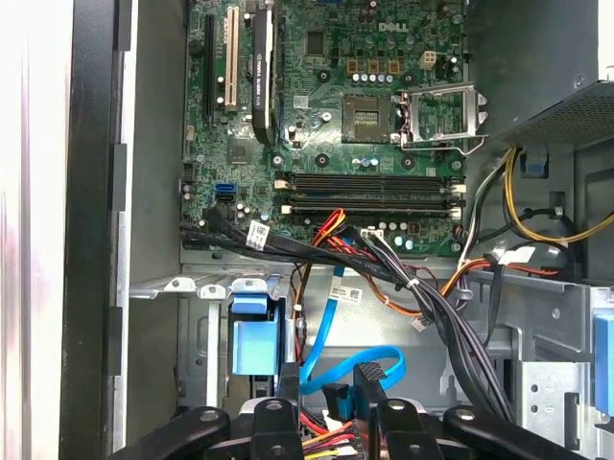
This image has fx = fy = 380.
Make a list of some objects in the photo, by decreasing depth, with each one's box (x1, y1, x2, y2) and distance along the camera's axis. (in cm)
1. green motherboard: [182, 0, 464, 257]; 33.3 cm
2. black RAM module: [281, 196, 465, 218]; 32.4 cm
3. black RAM module: [274, 172, 463, 196]; 32.2 cm
4. yellow cable: [504, 150, 614, 243]; 31.9 cm
5. black cable bundle: [181, 208, 513, 422]; 22.7 cm
6. blue plastic latch: [232, 309, 280, 376]; 18.7 cm
7. blue plastic latch: [231, 293, 268, 314]; 18.1 cm

